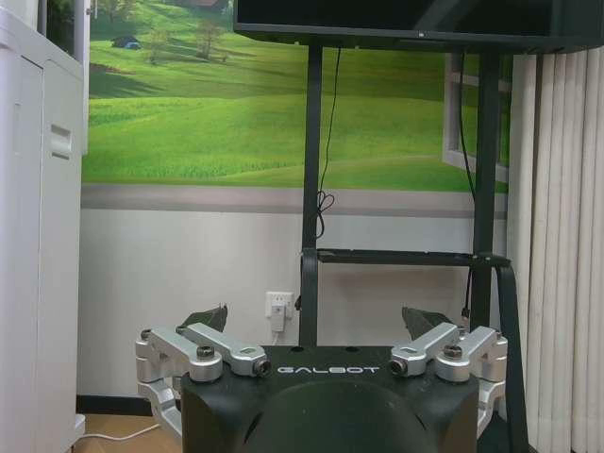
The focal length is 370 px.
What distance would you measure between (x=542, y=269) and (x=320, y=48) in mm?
885

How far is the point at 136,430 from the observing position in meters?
1.12

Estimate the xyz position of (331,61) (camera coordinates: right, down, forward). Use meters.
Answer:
(0.109, -0.532, 1.160)

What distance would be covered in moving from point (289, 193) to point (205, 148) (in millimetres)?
308

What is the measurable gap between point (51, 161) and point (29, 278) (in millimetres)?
266

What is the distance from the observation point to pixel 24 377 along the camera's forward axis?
2.532 feet

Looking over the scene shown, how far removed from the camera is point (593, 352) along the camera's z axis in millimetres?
1035

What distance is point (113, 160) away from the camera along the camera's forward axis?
1192mm

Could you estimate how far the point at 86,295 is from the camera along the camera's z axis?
120.8 cm

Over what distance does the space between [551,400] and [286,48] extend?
1311 mm

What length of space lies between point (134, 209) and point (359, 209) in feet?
2.39

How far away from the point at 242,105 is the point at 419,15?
56.8 centimetres

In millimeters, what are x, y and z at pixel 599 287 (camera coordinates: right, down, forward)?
(854, 162, 1031)

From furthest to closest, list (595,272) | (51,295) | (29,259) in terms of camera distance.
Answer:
(595,272)
(51,295)
(29,259)

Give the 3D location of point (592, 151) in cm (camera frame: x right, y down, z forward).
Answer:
(82.9, -22.2, 102.6)

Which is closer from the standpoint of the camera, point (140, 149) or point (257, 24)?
point (257, 24)

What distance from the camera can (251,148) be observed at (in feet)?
3.88

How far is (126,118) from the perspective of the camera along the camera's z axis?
118.7 cm

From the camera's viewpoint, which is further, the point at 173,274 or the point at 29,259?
the point at 173,274

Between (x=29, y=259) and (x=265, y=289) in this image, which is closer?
(x=29, y=259)

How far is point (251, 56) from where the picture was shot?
1.18 meters

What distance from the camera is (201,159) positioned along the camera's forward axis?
1.19m

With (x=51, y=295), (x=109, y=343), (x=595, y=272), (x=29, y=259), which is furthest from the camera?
(x=109, y=343)
